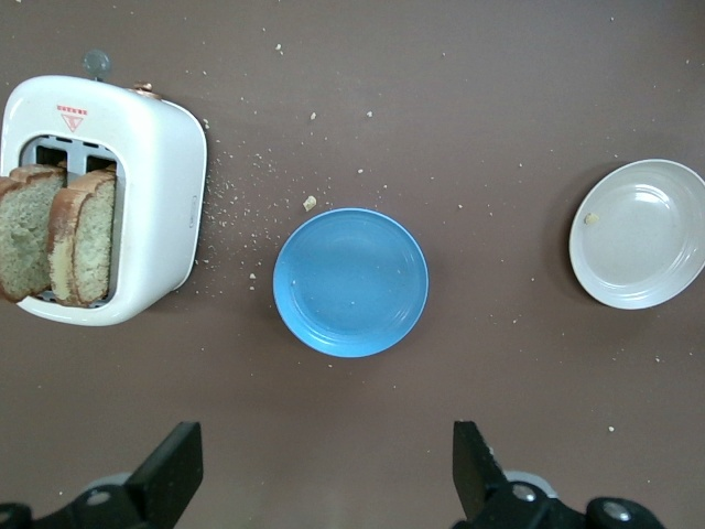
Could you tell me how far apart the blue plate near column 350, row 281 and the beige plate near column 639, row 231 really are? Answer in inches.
15.5

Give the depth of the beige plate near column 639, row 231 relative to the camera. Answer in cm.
57.0

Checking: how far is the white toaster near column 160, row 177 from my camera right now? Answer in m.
0.392

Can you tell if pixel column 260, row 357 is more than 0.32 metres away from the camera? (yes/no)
yes

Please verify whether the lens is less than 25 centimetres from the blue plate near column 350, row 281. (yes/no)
no

